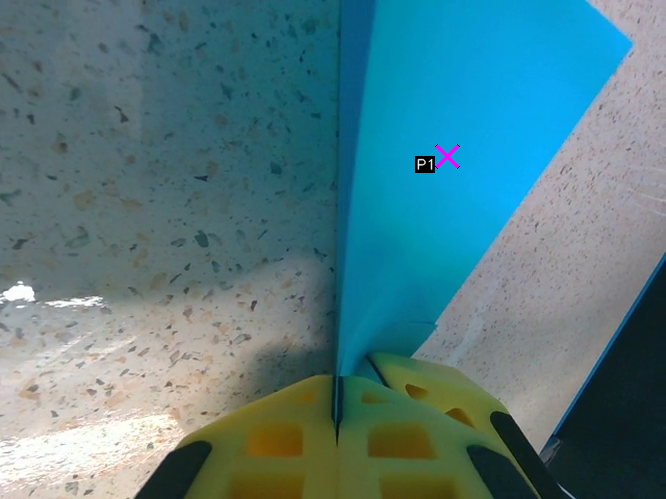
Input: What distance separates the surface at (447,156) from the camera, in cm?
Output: 14.3
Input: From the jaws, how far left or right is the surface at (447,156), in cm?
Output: 3.8 right
